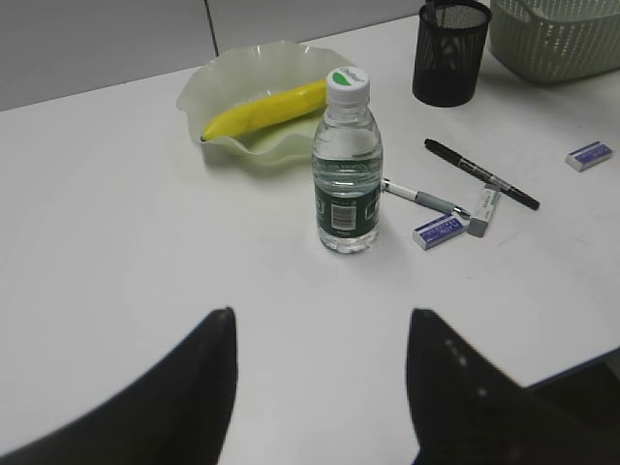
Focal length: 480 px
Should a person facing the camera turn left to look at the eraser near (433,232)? Yes
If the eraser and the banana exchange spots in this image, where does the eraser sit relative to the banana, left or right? Left
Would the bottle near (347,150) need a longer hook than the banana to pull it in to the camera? No
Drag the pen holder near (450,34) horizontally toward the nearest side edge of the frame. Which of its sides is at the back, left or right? Left
